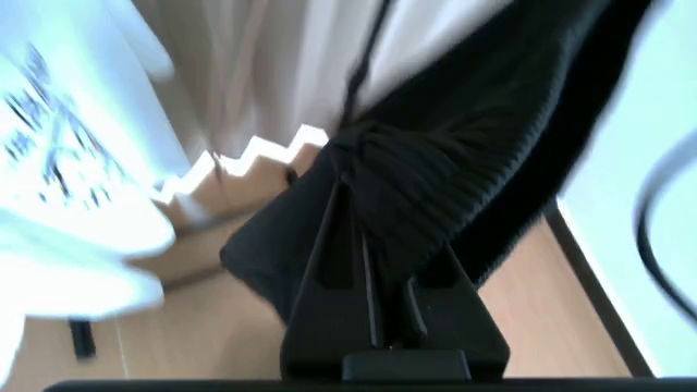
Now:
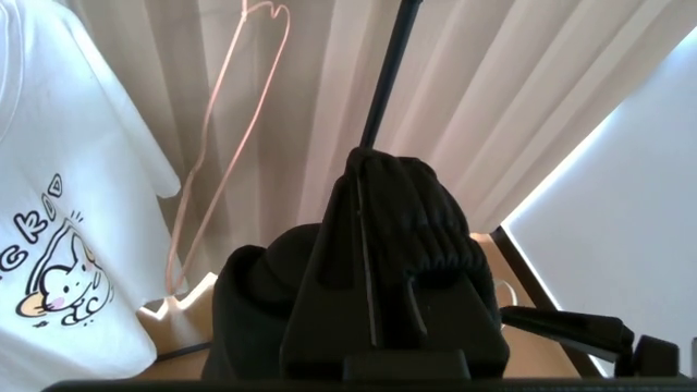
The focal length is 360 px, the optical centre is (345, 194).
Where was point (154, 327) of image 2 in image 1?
[165, 209]
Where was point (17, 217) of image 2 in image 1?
[9, 97]
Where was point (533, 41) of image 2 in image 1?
out of view
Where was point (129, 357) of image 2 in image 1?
[150, 234]
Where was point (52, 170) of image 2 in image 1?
[25, 40]
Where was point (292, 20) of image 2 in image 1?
out of view
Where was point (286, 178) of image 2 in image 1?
[283, 46]
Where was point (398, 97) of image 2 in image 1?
out of view
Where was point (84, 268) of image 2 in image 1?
[91, 152]
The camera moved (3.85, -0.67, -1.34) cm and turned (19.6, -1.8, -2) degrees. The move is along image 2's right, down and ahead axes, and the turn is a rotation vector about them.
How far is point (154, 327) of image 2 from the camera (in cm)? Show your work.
In image 1: (165, 209)
Lens distortion: small
Without the rotation = (165, 209) rotated by (-19.6, 1.8, 2) degrees = (164, 331)
Parallax in x = 164 − 154 = 10 px
Pixels from centre = 164 − 345 = -181 px
Depth = (focal length × move right − pixels from centre × move ahead) / parallax = (360 × 3.85 − (-181) × (-1.34)) / 10 = (1386 − 242.54) / 10 = 1143.46 / 10 = 114.3 cm
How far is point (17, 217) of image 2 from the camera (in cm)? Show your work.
In image 1: (9, 97)
Lens distortion: small
Without the rotation = (9, 97) rotated by (-19.6, 1.8, 2) degrees = (42, 213)
Parallax in x = 42 − 17 = 25 px
Pixels from centre = 42 − 345 = -303 px
Depth = (focal length × move right − pixels from centre × move ahead) / parallax = (360 × 3.85 − (-303) × (-1.34)) / 25 = (1386 − 406.02) / 25 = 979.98 / 25 = 39.2 cm
